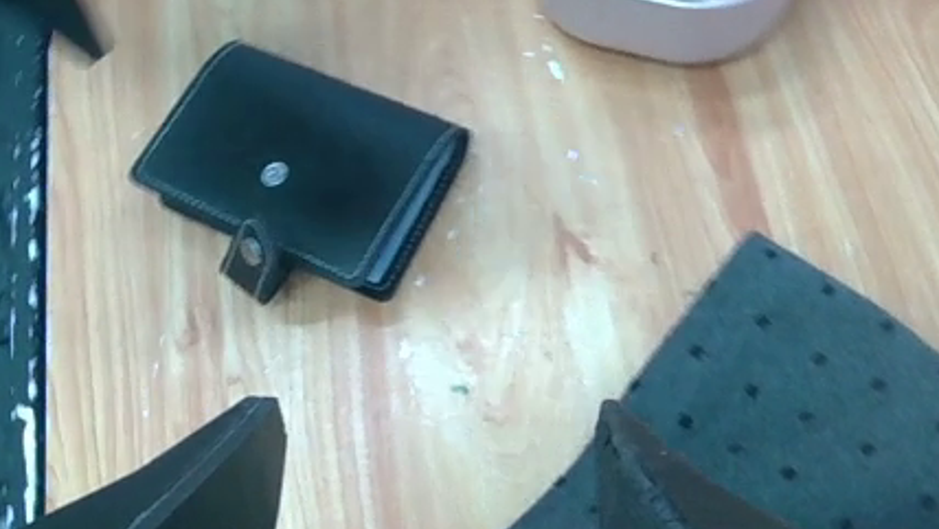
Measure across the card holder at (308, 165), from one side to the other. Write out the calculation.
True span: about 8.4 cm
Edges: (239, 281), (339, 81)
Span in pixels = sqrt((339 - 239)^2 + (281 - 81)^2) = 224 px
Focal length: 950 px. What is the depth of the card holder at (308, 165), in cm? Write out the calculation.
Distance = focal length * true span / span in pixels = 950 * 8.4 / 224 = 35.6 cm
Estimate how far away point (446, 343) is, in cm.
33.7
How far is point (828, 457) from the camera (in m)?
0.270
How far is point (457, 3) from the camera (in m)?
0.388
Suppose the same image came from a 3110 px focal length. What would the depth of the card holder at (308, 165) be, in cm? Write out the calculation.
Distance = focal length * true span / span in pixels = 3110 * 8.4 / 224 = 116.6 cm
